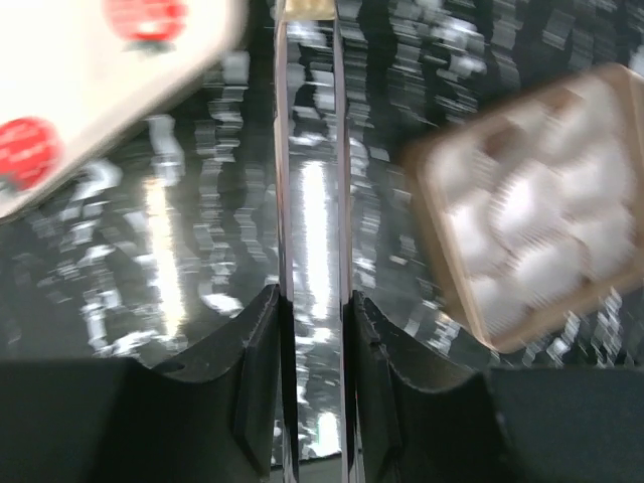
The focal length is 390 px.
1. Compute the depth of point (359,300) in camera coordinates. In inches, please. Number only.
4.9
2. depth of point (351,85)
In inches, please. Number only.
12.1
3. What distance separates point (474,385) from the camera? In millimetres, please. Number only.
39
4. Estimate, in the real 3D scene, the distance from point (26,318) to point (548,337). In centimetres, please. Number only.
48.3
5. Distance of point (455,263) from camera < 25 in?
Yes.
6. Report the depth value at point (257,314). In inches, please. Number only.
4.3
